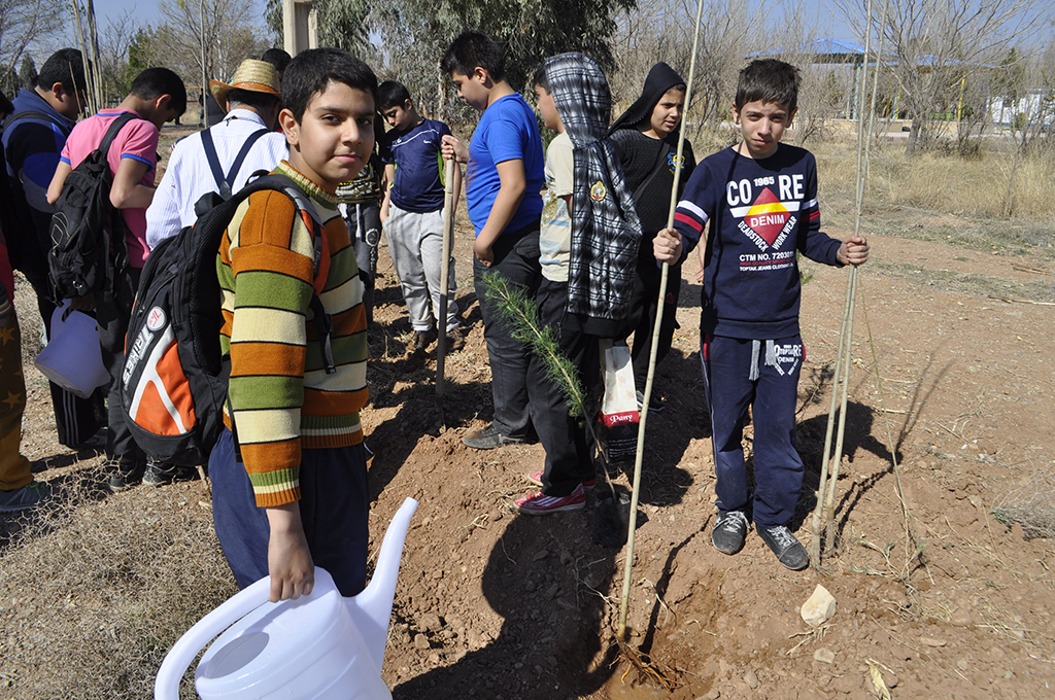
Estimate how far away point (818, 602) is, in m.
2.510
